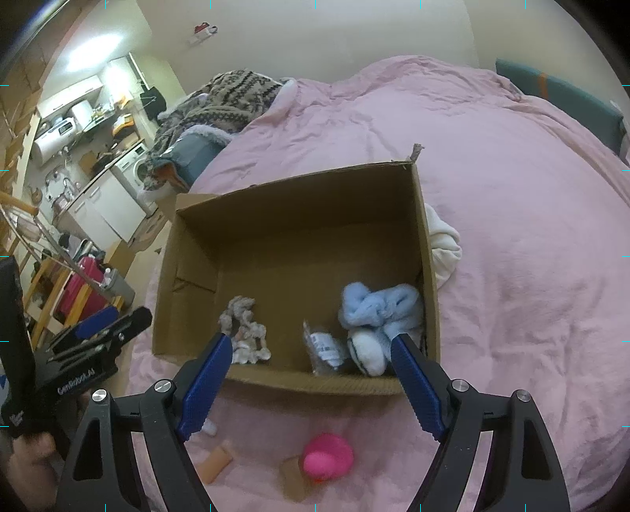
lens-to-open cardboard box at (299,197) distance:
9.7 inches
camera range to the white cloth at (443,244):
10.2 inches
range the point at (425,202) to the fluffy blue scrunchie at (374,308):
9.7 inches
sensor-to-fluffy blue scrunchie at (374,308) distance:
7.9 inches
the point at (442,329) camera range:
9.2 inches
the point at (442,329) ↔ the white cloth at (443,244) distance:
3.9 inches
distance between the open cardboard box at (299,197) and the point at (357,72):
61.9 inches
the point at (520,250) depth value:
9.5 inches
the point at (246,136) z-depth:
27.2 inches
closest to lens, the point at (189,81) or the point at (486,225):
The point at (486,225)
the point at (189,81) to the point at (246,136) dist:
49.9 inches
